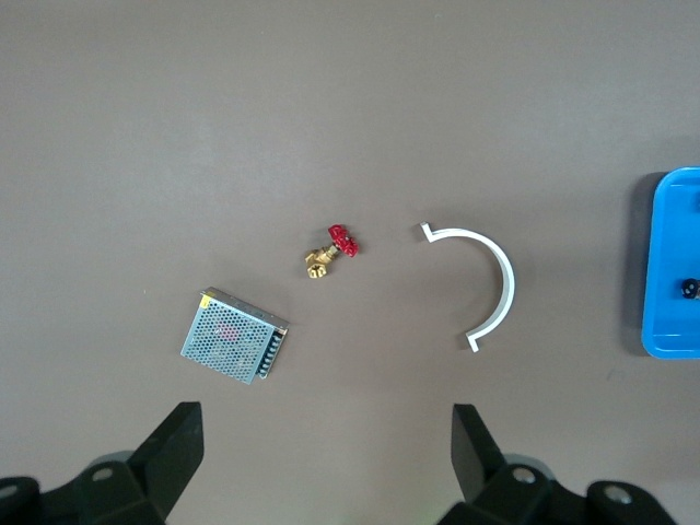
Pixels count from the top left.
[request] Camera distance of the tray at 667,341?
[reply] Around 602 millimeters
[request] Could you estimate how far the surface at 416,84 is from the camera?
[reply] Around 564 millimeters
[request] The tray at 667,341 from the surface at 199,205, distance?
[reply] Around 697 millimeters
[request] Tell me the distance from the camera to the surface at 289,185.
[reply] Around 592 millimeters
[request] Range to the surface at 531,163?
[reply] Around 578 millimeters
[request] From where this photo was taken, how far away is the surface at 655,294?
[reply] Around 573 millimeters
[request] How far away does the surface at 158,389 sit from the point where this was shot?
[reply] Around 654 millimeters
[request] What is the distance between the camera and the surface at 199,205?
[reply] Around 601 millimeters
